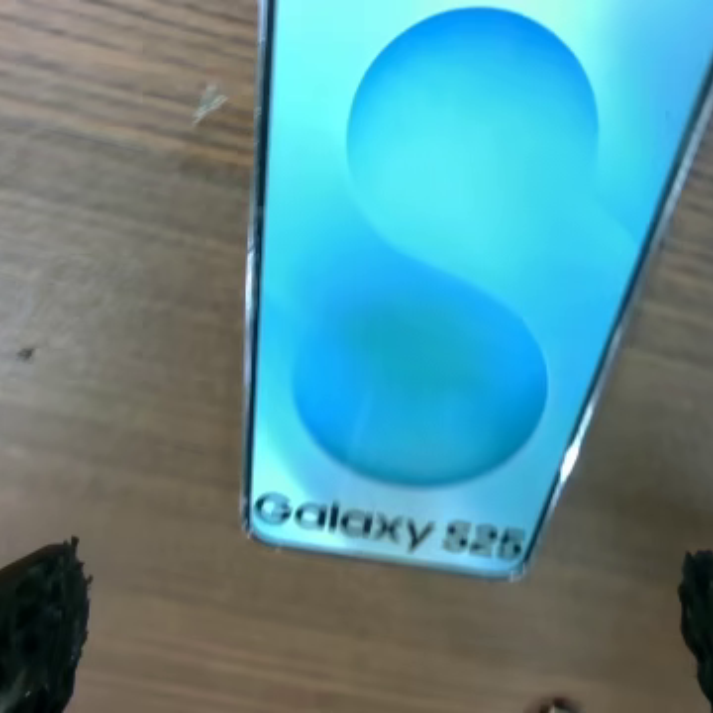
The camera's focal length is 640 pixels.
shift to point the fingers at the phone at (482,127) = Right by 1.5 cm, then up by 6.0 cm
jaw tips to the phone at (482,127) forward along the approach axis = 3.9 cm
